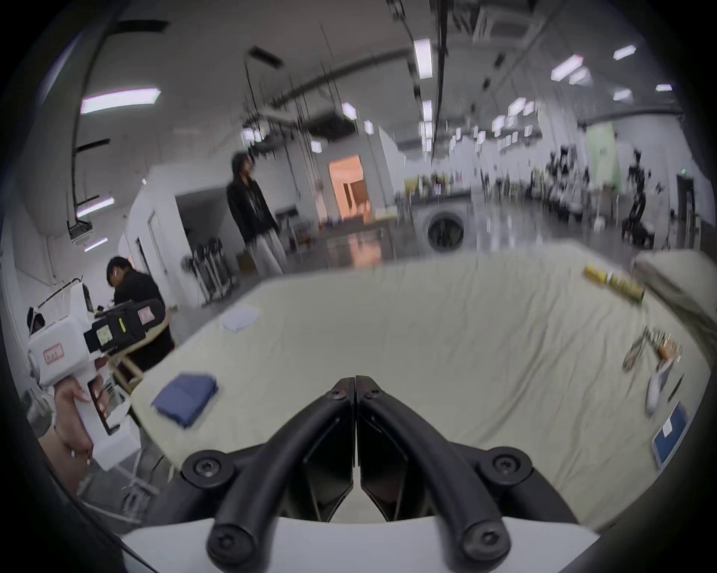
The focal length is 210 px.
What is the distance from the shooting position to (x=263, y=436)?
34.5 cm

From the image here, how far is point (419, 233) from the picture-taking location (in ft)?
6.381

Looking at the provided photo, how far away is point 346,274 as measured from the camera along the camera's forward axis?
3.742ft

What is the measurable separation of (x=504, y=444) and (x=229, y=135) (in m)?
8.587

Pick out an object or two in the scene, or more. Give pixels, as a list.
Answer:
- blue card [669,431]

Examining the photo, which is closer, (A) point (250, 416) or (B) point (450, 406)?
(B) point (450, 406)

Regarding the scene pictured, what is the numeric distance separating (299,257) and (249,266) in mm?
1524

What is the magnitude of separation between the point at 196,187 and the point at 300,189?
11.292 feet

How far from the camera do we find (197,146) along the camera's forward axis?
15.483ft

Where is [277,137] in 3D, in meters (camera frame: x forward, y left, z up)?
(4.753, 2.298, 4.249)

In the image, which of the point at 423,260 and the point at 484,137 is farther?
the point at 484,137

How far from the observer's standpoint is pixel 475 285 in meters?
0.689

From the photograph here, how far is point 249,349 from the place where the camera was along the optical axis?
657 millimetres

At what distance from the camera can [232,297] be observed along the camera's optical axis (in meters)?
3.469

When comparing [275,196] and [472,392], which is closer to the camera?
[472,392]

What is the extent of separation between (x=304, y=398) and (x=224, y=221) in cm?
651.2

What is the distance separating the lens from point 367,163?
6.086 metres

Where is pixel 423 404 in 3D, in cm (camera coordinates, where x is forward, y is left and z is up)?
(35.9, -12.5, -22.8)
